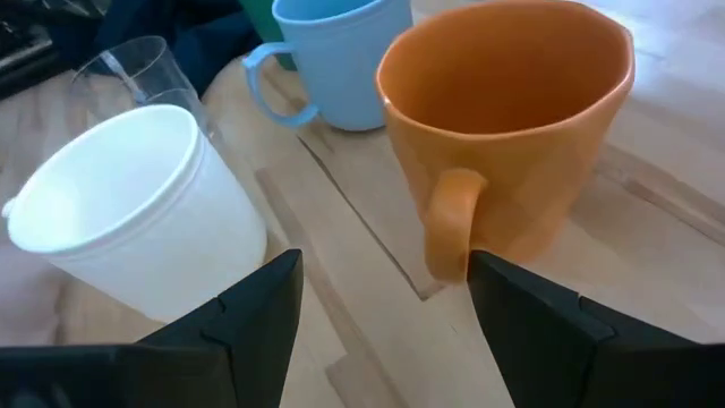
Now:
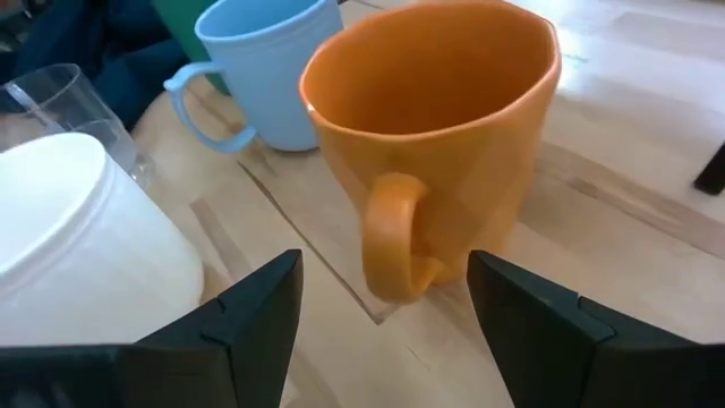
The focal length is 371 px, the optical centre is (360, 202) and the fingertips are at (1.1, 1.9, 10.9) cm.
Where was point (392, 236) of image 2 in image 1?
[454, 227]
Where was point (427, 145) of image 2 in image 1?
[494, 146]
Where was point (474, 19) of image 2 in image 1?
[549, 22]
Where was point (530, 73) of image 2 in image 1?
[601, 82]
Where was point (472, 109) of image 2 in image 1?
[538, 111]
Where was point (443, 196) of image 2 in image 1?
[501, 191]
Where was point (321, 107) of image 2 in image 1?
[394, 99]
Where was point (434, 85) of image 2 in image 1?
[501, 82]
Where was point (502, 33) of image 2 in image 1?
[576, 38]
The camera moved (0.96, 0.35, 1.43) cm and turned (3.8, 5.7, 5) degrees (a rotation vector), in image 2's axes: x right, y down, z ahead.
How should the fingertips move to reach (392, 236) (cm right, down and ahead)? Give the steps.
Same point in image 1: (454, 227)
Lens distortion: small
Without the rotation = (454, 227) rotated by (-3.8, -5.7, -5) degrees = (419, 244)
Shift in x = 419 − 392 = 27 px
Pixels from centre = 419 − 360 = 59 px
Depth = (focal length × move right − pixels from centre × move ahead) / shift = (371 × 0.96 − 59 × 1.43) / 27 = (356.16 − 84.37) / 27 = 271.79 / 27 = 10.1 cm
Right of the camera = (x − centre x) × depth / focal length = (392 − 360) × 10.1 / 371 = 0.9 cm
Down from the camera = (y − centre y) × depth / focal length = (236 − 202) × 10.1 / 371 = 0.9 cm
From the fingertips = (right, down, depth) − fingertips = (0.9, 0.9, 10.1) − (1.1, 1.9, 10.9) = (-0.2, -1.0, -0.8) cm
Would closing now pinch that exact spot? maybe
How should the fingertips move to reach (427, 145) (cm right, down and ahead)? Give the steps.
Same point in image 1: (494, 146)
Lens distortion: small
Without the rotation = (494, 146) rotated by (-3.8, -5.7, -5) degrees = (449, 163)
Shift in x = 449 − 427 = 22 px
Pixels from centre = 449 − 360 = 89 px
Depth = (focal length × move right − pixels from centre × move ahead) / shift = (371 × 0.96 − 89 × 1.43) / 22 = (356.16 − 127.27) / 22 = 228.89 / 22 = 10.4 cm
Right of the camera = (x − centre x) × depth / focal length = (427 − 360) × 10.4 / 371 = 1.9 cm
Down from the camera = (y − centre y) × depth / focal length = (145 − 202) × 10.4 / 371 = -1.6 cm
From the fingertips = (right, down, depth) − fingertips = (1.9, -1.6, 10.4) − (1.1, 1.9, 10.9) = (0.8, -3.5, -0.5) cm
Would closing now pinch that exact spot? no
